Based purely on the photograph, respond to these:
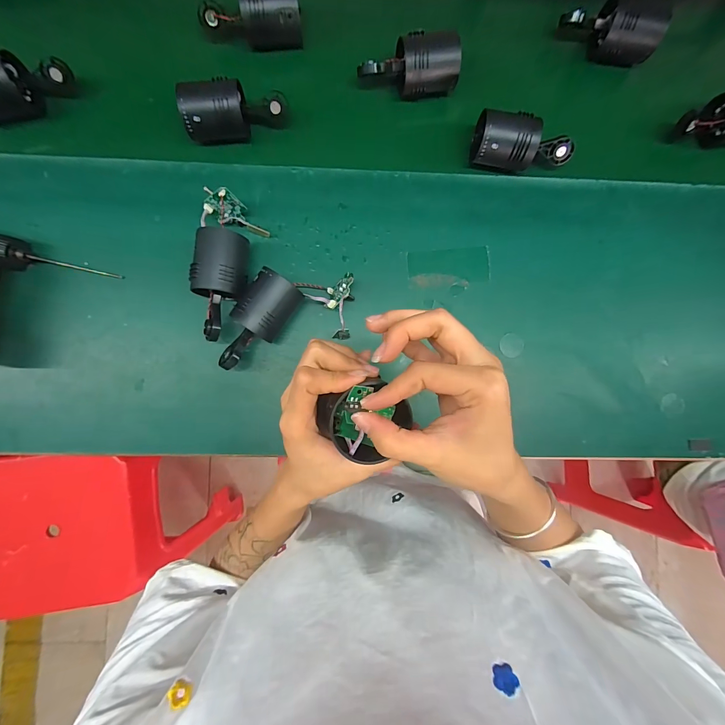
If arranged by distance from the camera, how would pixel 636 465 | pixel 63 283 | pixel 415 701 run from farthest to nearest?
pixel 636 465
pixel 63 283
pixel 415 701

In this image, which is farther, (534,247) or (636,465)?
(636,465)

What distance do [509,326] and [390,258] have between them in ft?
0.55

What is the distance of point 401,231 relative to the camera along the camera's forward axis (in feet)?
1.39

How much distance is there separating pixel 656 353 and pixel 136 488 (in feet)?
2.89

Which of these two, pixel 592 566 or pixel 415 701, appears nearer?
pixel 415 701

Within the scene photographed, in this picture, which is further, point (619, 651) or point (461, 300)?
point (461, 300)

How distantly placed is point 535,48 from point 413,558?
997mm

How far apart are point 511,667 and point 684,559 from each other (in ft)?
4.88

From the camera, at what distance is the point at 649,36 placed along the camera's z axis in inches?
16.65

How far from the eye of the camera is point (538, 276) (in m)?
0.43

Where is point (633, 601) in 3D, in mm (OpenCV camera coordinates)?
(199, 176, 256)

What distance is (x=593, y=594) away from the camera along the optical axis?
0.24 meters

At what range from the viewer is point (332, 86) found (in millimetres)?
501

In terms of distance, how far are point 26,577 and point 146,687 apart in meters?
0.65

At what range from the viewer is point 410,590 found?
23.7 cm

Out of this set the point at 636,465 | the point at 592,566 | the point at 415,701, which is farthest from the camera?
the point at 636,465

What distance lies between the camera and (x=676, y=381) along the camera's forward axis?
432mm

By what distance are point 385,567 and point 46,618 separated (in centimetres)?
150.4

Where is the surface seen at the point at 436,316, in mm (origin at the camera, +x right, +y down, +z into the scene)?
(43, -27, 200)

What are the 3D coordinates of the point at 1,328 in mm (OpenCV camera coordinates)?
(-423, -40, 408)

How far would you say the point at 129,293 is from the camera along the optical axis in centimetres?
40.7

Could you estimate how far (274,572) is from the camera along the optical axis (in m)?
0.27
